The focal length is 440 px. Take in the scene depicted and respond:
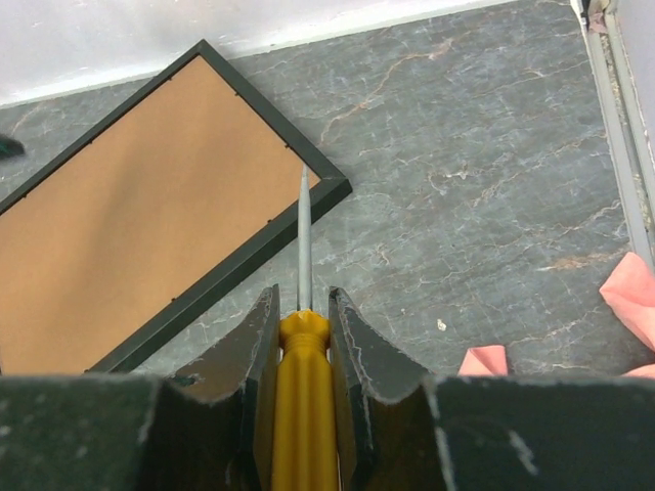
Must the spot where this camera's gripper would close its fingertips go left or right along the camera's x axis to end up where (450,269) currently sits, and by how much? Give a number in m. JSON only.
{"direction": "right", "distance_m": 0.115}

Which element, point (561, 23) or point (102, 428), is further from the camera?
point (561, 23)

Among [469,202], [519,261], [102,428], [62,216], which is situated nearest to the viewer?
[102,428]

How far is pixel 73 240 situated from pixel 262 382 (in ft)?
1.782

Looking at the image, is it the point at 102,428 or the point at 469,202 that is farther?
the point at 469,202

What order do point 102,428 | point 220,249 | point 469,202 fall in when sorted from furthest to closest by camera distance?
1. point 220,249
2. point 469,202
3. point 102,428

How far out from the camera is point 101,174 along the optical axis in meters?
0.560

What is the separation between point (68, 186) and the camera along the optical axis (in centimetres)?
57.0

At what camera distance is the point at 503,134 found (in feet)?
1.429

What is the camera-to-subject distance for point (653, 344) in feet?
1.003

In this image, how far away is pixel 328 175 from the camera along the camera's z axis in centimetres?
44.8

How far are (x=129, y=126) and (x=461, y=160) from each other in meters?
0.430

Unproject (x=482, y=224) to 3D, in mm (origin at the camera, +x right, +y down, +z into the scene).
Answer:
(139, -19, 403)

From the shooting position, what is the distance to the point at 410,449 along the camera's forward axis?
1.58 inches

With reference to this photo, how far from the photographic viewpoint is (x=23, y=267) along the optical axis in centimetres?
53.3

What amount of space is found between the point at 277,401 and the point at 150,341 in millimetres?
383

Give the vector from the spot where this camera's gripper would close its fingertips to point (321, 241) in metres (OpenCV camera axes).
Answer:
(0.001, -0.021, 0.295)

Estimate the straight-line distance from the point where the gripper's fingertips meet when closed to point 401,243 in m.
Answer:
0.280

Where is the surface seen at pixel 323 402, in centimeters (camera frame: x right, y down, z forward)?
(-0.1, 3.8, 10.7)

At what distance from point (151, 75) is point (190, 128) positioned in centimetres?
18.0

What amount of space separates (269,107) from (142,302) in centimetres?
26.0

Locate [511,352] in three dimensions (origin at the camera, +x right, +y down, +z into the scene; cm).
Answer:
(14.4, 8.4, 35.2)

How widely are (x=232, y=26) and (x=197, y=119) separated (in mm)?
152

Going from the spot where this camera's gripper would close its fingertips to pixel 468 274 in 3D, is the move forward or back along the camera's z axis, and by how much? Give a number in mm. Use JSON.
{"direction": "forward", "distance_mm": 239}

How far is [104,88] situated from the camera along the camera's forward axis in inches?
26.54

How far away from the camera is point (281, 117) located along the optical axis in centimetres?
50.1

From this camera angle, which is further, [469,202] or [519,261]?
[469,202]
